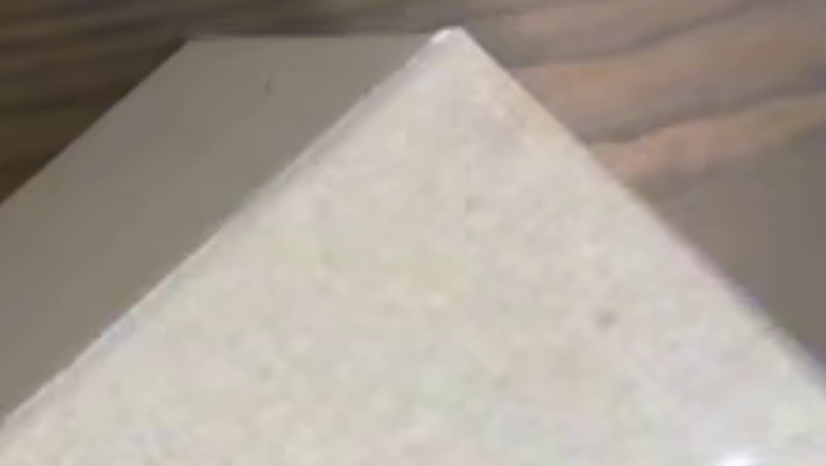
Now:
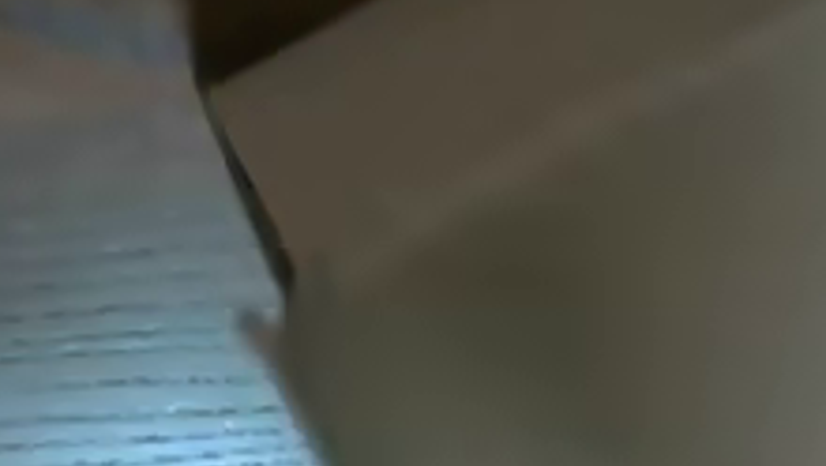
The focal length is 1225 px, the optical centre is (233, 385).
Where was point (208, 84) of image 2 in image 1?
out of view
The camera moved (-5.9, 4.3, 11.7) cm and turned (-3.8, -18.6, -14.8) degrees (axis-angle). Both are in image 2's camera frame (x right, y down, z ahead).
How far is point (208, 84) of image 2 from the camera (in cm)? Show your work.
Match in image 1: out of view, so can't triangulate
Depth ≈ 16.6 cm
